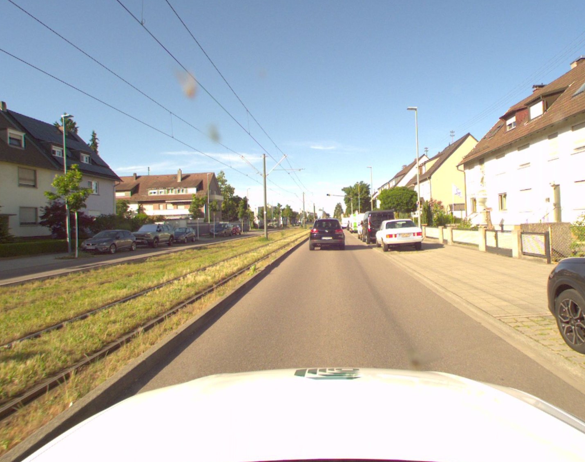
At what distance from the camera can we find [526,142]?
22.7 m

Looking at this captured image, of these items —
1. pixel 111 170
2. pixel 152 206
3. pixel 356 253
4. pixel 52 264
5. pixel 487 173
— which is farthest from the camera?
pixel 152 206

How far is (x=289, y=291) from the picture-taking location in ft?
27.9

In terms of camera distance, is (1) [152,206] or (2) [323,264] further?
(1) [152,206]

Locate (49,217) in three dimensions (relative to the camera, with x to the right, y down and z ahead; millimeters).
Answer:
(-18038, -1020, 31266)

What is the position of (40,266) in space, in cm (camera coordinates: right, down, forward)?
(-1092, 148, 1835)

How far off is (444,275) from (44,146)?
36.4 meters

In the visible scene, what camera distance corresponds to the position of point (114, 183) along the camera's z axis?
43.9 m

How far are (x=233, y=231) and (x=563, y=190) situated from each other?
39.9 m

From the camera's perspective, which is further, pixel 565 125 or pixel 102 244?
pixel 102 244

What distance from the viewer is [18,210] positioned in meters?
31.0

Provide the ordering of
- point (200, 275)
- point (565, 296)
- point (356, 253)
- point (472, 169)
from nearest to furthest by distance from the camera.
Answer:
1. point (565, 296)
2. point (200, 275)
3. point (356, 253)
4. point (472, 169)

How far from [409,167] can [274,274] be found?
68.8 meters

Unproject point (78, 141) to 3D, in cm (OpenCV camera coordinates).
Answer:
(-2231, -938, 4343)

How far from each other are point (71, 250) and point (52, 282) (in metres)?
17.5

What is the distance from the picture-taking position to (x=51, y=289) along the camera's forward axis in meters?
10.3

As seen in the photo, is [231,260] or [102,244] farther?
[102,244]

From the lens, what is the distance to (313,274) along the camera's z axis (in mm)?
11070

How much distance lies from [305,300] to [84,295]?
4.91 meters

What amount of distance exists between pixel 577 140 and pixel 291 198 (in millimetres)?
63045

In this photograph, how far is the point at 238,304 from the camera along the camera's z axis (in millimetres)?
7321

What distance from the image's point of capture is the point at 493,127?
3289 centimetres

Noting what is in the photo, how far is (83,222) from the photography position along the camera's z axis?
99.0 feet
